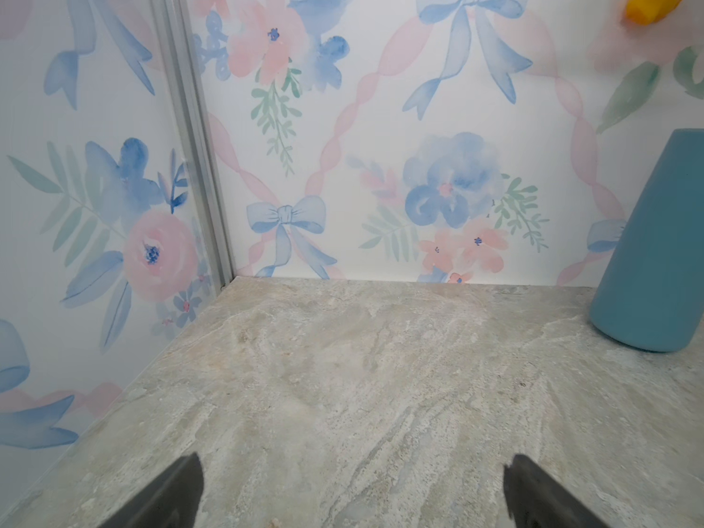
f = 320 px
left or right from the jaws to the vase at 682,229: right
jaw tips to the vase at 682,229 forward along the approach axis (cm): 24
